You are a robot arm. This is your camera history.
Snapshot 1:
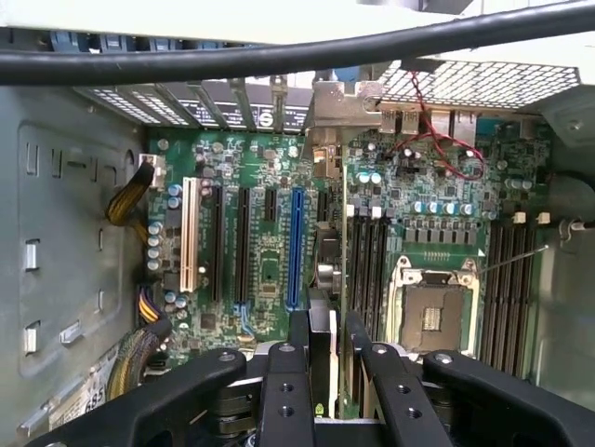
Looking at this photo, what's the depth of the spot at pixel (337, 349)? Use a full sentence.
The spot at pixel (337, 349) has a depth from the camera of 5.4 inches.
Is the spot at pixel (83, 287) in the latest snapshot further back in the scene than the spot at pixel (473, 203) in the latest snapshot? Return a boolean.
False
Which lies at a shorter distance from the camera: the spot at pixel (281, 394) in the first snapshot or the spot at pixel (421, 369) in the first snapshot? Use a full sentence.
Of the spot at pixel (281, 394) in the first snapshot and the spot at pixel (421, 369) in the first snapshot, the camera is closer to the spot at pixel (281, 394) in the first snapshot.
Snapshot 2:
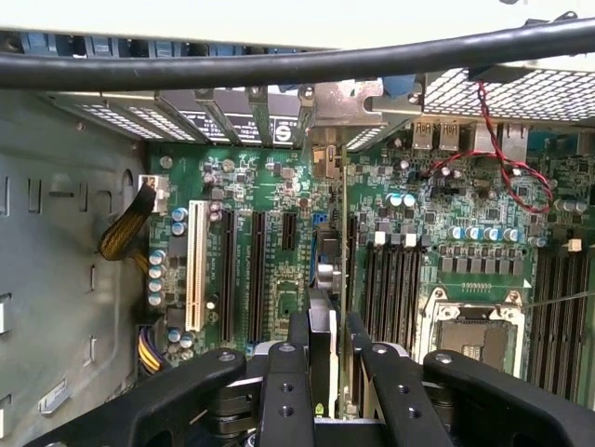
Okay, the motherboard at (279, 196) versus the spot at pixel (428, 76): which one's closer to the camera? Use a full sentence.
The nearer to the camera, of the motherboard at (279, 196) and the spot at pixel (428, 76), is the spot at pixel (428, 76).
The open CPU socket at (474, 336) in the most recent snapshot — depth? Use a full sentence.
By my estimate, the open CPU socket at (474, 336) in the most recent snapshot is 10.6 inches from the camera.
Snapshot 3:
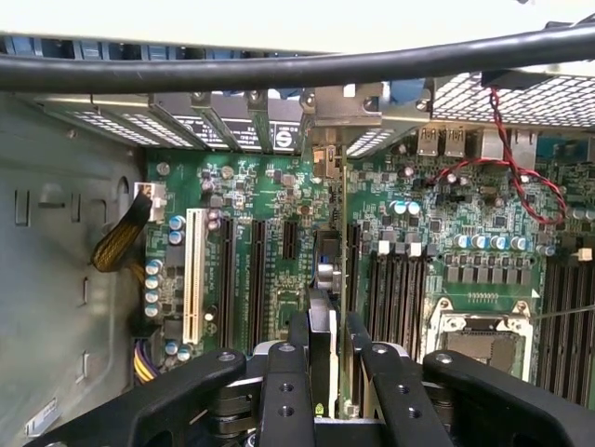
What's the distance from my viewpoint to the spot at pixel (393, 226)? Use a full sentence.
Along the camera's viewing axis, the spot at pixel (393, 226) is 10.1 inches out.
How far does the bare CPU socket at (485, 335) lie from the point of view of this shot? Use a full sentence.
The bare CPU socket at (485, 335) has a depth from the camera of 10.3 inches.
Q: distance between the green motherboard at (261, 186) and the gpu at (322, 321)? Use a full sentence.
The 3D distance between the green motherboard at (261, 186) and the gpu at (322, 321) comes to 5.2 inches.
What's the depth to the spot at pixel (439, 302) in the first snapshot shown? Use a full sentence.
The camera sees the spot at pixel (439, 302) in the first snapshot shown at a depth of 12.2 inches.
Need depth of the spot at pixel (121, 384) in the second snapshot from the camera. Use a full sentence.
Along the camera's viewing axis, the spot at pixel (121, 384) in the second snapshot is 9.5 inches out.
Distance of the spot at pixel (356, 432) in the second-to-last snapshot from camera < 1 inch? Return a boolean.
False
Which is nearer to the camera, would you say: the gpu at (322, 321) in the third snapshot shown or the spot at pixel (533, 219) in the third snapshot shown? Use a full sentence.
From the camera's viewpoint, the closer of the gpu at (322, 321) in the third snapshot shown and the spot at pixel (533, 219) in the third snapshot shown is the gpu at (322, 321) in the third snapshot shown.
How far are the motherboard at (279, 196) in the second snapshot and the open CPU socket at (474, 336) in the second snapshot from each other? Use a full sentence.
A string stretched from the motherboard at (279, 196) in the second snapshot to the open CPU socket at (474, 336) in the second snapshot would measure 7.0 inches.
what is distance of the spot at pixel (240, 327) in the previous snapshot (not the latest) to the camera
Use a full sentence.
The camera is separated from the spot at pixel (240, 327) in the previous snapshot (not the latest) by 10.3 inches.
